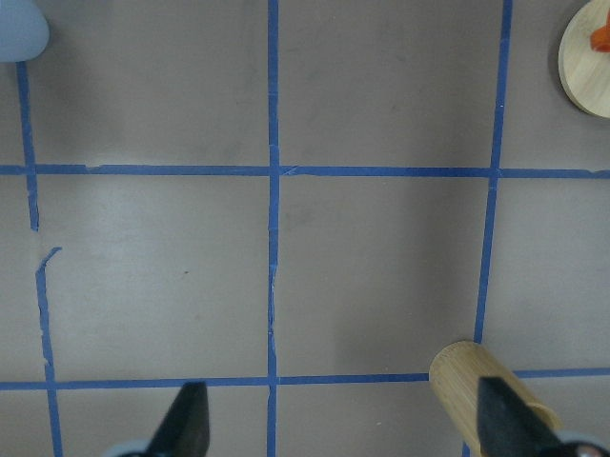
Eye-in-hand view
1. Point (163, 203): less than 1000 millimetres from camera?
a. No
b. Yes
b. Yes
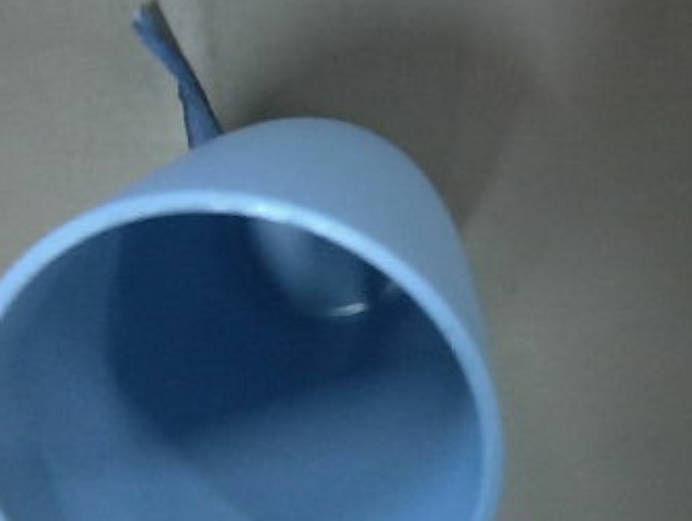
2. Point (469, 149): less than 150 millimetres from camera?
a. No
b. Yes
a. No
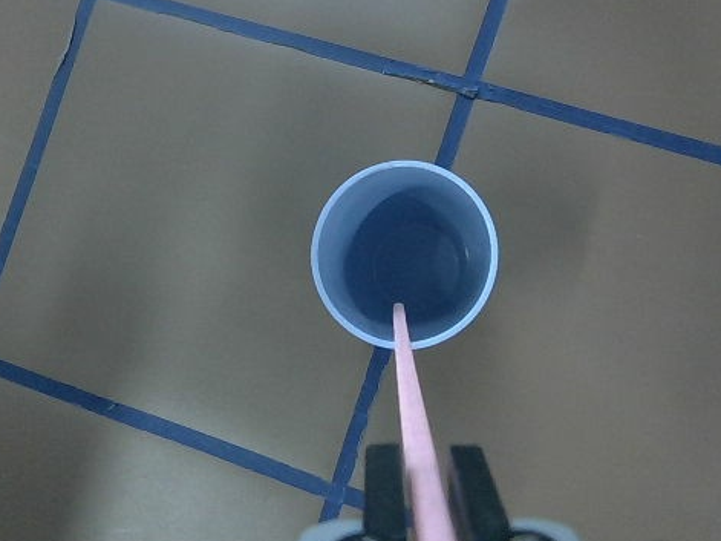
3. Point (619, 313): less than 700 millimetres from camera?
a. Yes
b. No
a. Yes
